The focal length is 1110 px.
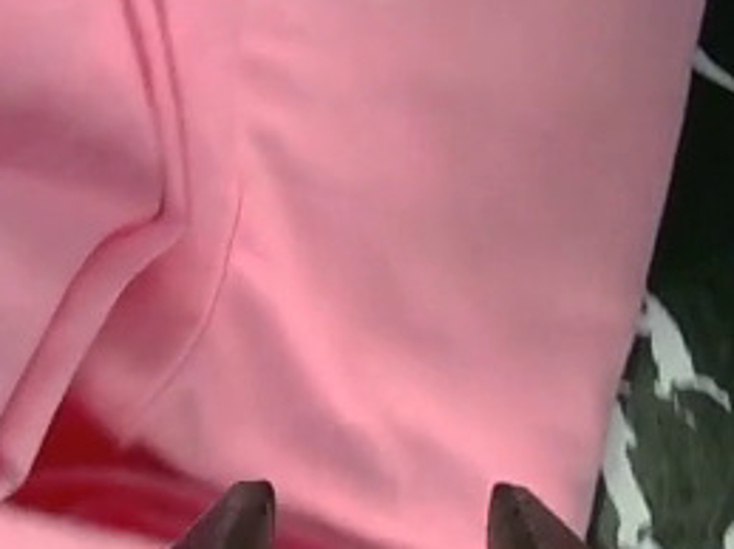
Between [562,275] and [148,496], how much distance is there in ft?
0.271

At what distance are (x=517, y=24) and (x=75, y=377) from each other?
9.6cm

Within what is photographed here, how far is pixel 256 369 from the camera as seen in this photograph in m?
0.189

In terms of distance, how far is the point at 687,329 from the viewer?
175 millimetres

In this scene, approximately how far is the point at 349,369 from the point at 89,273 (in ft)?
0.150

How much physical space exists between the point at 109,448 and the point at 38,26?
74mm

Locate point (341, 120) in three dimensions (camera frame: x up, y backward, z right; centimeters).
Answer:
(2.3, -17.2, -0.4)

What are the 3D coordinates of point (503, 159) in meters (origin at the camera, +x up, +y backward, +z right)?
(0.017, -0.168, 0.020)

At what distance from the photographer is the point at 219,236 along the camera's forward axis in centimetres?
18.6

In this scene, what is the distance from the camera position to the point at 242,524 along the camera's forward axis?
128 mm

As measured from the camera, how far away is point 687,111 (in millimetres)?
164

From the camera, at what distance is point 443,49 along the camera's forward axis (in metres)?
0.165

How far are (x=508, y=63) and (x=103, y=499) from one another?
10.2cm

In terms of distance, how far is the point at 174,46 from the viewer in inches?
7.14

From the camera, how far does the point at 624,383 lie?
183mm

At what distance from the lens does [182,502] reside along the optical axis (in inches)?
7.67

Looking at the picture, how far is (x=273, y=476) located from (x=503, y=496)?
60mm

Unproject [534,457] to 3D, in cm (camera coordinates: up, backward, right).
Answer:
(-3.0, -18.1, 2.8)
